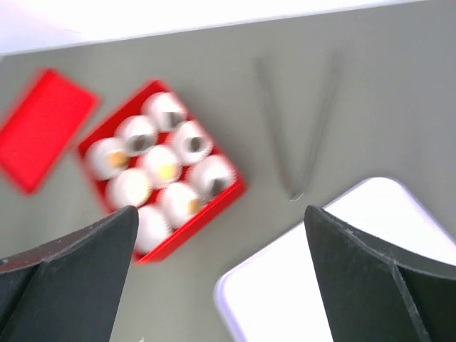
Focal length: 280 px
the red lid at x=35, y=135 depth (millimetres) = 607
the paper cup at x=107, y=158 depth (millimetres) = 512
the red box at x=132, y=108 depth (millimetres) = 503
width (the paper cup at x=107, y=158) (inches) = 2.7
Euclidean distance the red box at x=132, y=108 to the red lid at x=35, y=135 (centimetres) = 27.2
